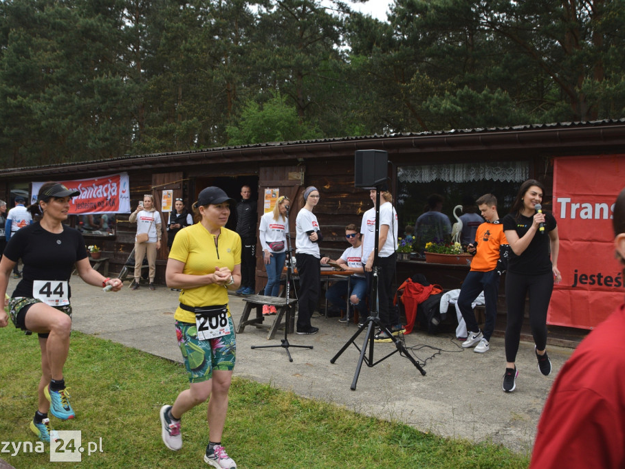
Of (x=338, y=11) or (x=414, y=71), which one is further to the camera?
(x=338, y=11)

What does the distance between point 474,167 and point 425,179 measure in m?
0.78

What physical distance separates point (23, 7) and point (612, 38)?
1306 inches

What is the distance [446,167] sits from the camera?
8.04m

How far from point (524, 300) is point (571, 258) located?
2378 millimetres

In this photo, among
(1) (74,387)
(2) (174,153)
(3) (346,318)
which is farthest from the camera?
(2) (174,153)

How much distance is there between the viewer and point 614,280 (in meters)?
6.44

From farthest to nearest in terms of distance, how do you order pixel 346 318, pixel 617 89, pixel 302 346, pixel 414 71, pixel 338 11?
pixel 338 11, pixel 414 71, pixel 617 89, pixel 346 318, pixel 302 346

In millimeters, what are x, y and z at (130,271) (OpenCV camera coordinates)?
(-4457, 920, 12757)

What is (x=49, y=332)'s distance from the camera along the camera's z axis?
363 centimetres

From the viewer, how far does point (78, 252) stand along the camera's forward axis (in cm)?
392

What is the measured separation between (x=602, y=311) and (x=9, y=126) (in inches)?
1277

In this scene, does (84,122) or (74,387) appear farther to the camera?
(84,122)

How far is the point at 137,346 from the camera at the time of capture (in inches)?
248

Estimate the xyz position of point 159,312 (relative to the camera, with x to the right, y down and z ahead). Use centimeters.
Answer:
(-253, 129, 857)

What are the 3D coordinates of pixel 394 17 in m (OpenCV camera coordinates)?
(2.90, -7.69, 18.44)

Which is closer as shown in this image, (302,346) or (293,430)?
(293,430)

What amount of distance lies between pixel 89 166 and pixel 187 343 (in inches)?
442

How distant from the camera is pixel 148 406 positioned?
14.3 feet

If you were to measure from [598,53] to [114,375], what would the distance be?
602 inches

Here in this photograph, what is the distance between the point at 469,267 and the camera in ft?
24.3

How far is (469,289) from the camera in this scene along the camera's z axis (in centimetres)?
654

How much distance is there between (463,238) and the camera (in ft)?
27.3
